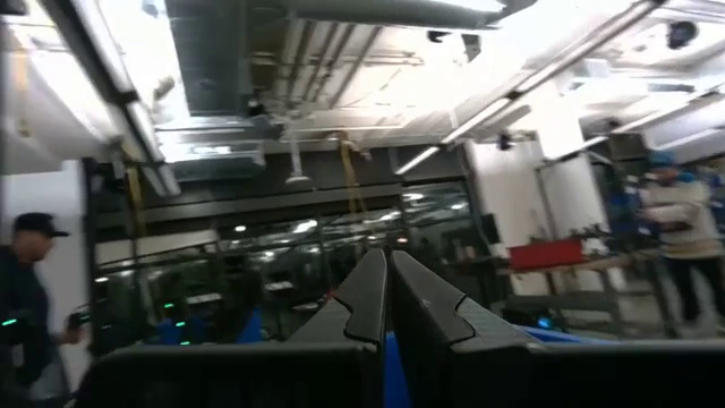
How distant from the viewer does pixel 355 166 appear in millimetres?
5431

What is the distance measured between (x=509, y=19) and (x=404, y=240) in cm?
331.4

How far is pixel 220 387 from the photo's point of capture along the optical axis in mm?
36

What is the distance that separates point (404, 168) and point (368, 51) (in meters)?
2.427

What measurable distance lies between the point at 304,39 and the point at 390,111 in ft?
5.247

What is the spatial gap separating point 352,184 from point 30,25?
147.31 inches

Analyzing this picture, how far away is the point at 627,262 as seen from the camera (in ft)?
10.174

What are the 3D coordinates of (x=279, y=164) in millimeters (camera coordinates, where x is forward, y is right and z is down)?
(5219, -1142, -518)

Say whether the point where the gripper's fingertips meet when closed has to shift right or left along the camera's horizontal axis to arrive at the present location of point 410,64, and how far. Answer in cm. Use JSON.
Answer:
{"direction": "right", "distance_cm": 47.6}

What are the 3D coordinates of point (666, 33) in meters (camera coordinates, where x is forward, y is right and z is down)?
(3.854, 3.215, -1.764)

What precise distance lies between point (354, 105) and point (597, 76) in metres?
2.873

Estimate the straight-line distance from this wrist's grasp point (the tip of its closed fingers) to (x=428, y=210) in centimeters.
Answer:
546.4

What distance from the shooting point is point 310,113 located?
424.0 cm

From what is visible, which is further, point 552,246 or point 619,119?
point 619,119

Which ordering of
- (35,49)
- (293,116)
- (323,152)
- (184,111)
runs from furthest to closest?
1. (323,152)
2. (293,116)
3. (184,111)
4. (35,49)

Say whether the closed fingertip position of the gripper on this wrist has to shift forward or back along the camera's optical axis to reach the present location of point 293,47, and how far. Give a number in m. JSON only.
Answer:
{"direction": "forward", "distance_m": 3.087}

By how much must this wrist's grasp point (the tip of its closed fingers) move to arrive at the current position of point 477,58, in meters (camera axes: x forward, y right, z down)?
(3.010, 0.978, -1.229)

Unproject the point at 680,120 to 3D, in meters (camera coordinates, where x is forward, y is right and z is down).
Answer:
(5.225, 4.557, -1.152)

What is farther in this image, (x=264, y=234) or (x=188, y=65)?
(x=264, y=234)

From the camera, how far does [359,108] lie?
169.49 inches

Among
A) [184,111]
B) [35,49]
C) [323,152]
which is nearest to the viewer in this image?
[35,49]

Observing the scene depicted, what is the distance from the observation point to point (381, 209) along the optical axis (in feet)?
17.608

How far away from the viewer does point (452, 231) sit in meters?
5.460

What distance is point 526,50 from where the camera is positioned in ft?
10.061

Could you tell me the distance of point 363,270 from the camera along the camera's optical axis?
0.296 feet

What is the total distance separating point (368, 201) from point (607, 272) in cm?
304.0

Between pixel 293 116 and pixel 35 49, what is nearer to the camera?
pixel 35 49
